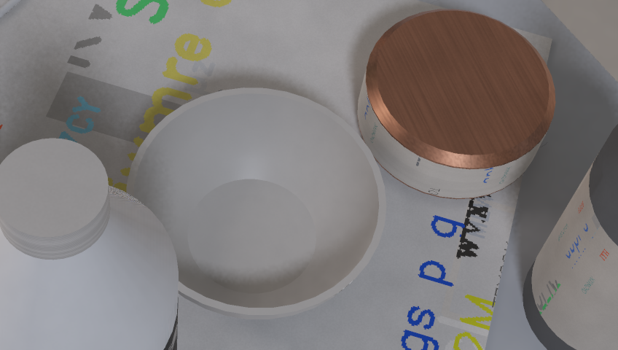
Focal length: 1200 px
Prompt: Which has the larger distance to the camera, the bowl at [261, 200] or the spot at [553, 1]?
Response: spot at [553, 1]

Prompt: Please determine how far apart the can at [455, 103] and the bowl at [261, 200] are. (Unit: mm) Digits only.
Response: 94

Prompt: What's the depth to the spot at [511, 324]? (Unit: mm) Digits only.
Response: 510

